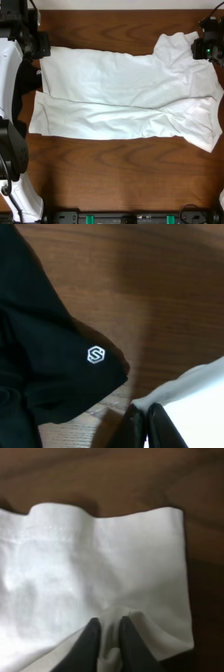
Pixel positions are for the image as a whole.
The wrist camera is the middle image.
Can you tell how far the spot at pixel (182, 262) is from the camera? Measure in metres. 0.251 metres from the camera.
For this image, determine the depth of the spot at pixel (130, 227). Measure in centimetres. About 25.5 centimetres from the camera.
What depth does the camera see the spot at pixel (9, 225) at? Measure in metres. Looks like 0.261 metres.
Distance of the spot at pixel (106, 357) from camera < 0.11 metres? no
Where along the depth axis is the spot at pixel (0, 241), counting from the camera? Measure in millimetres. Close to 254 millimetres.
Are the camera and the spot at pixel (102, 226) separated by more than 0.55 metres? no
